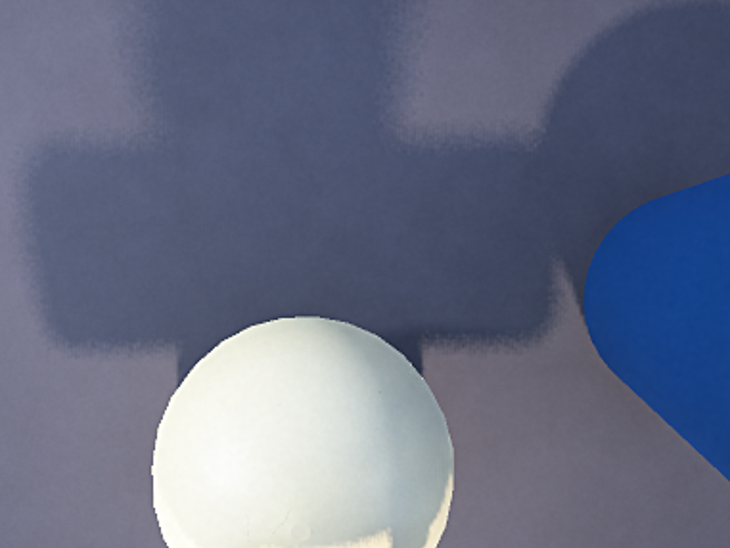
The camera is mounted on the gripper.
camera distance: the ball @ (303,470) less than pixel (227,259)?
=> Yes.
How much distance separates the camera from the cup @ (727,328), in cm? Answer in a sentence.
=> I'd estimate 10.7 cm.
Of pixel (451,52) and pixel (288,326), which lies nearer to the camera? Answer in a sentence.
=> Pixel (288,326) is closer.
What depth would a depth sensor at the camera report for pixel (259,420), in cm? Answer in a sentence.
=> Pixel (259,420) sits about 12.5 cm away.
